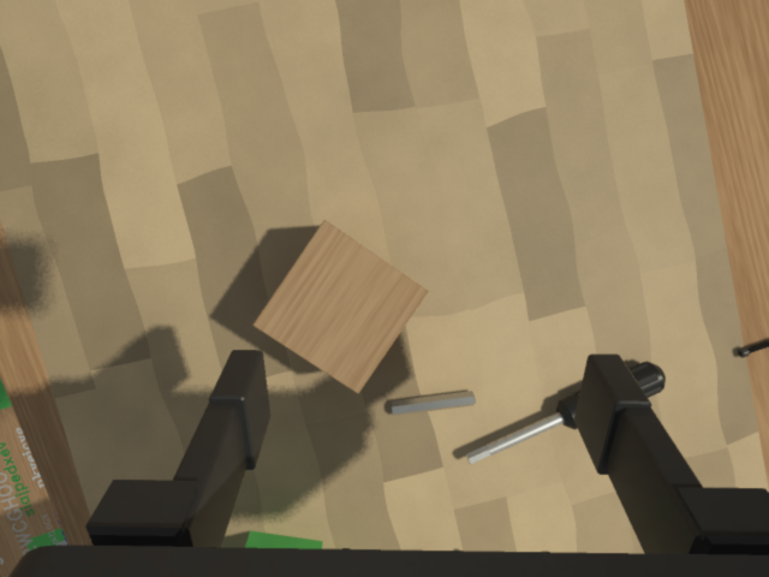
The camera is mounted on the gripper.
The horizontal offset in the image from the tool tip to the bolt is 15.8 cm right.
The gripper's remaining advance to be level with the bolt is 8.6 cm.
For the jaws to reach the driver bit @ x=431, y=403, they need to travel 0.9 cm right, 5.7 cm down and 6.2 cm forward.
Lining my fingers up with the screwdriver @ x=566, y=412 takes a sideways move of 6.8 cm right.
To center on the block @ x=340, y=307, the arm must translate left.
